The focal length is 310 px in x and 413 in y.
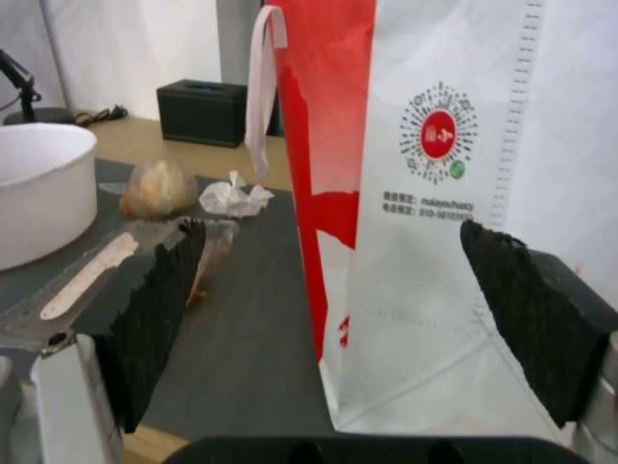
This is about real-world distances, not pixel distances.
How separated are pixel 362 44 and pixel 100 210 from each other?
19.79 inches

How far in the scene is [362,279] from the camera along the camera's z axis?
0.225 metres

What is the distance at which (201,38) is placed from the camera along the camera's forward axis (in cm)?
82.5

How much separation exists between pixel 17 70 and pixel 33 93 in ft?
0.159

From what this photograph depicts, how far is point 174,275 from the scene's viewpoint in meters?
0.096

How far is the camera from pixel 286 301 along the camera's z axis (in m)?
0.380

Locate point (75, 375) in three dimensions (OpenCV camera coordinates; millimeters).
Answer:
(-46, 21, 61)

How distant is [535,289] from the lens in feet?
0.283

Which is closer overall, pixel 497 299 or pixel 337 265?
pixel 497 299

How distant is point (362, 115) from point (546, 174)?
0.373 ft

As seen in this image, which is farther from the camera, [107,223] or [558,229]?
[107,223]

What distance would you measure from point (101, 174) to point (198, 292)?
0.406 m

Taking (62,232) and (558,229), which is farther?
(62,232)

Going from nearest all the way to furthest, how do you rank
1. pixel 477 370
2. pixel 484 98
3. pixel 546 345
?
1. pixel 546 345
2. pixel 484 98
3. pixel 477 370

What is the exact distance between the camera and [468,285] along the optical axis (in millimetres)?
212

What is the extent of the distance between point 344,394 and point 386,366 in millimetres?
43

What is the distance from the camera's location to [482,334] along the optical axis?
0.727 ft

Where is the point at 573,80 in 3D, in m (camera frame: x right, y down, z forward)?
(0.146, -0.062, 0.172)

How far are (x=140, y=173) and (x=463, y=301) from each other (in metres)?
0.485

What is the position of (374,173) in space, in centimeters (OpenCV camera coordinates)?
(4.1, -2.8, 20.2)

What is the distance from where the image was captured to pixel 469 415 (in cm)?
24.9

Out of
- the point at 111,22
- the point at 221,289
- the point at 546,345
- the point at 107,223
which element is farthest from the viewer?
the point at 111,22

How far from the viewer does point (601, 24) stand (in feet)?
0.535
